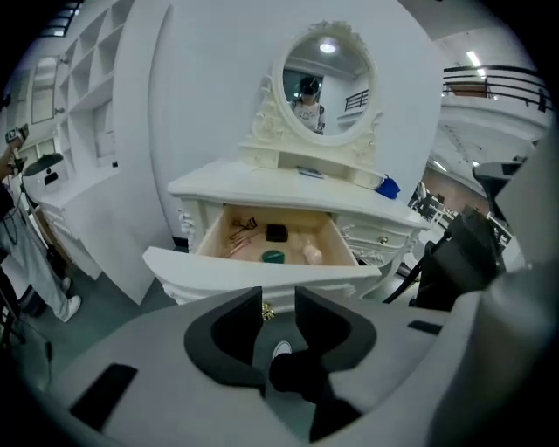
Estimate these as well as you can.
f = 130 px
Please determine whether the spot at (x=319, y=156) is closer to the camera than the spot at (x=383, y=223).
No.
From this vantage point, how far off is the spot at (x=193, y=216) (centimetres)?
35.4 cm.
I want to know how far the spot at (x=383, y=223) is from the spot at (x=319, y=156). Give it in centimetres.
37.6 cm.
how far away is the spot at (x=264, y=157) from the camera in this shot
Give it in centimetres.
51.5 cm.
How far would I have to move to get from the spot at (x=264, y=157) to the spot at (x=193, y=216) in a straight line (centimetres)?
35.8 cm.
